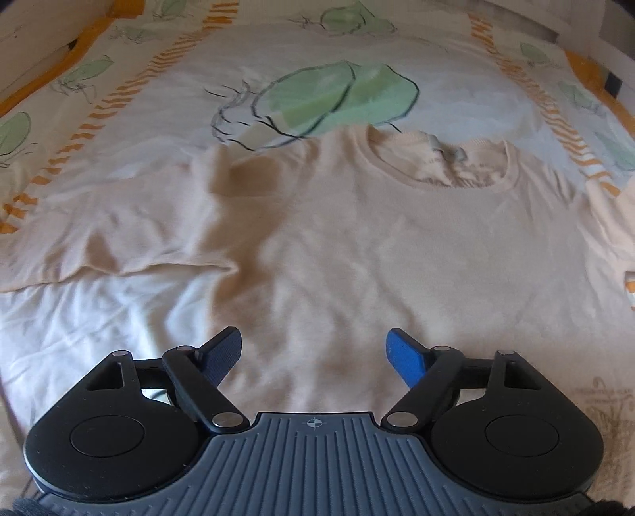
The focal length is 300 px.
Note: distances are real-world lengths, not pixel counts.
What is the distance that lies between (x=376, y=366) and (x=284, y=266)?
0.090 metres

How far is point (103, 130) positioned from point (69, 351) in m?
0.360

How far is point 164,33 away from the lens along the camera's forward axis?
0.569 metres

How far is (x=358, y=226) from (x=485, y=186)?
0.450ft

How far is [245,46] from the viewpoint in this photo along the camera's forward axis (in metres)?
0.492

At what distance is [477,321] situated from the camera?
0.168 m

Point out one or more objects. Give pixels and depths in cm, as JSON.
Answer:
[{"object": "beige sweater", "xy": [357, 238], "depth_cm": 21.2}]

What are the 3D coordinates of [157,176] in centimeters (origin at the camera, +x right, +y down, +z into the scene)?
(-15.7, -8.9, 26.0)

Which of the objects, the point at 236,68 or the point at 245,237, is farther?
the point at 236,68

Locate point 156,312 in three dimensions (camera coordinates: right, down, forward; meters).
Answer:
(-0.109, 0.033, 0.183)

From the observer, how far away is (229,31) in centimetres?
57.0

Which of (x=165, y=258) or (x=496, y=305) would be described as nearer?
(x=496, y=305)

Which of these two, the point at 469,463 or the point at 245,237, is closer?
the point at 469,463

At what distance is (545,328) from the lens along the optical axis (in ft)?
0.525

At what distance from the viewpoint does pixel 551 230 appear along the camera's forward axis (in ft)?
0.687

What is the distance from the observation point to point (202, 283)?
0.198 m

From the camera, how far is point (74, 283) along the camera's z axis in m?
0.196

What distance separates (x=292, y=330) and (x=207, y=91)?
39.8 cm
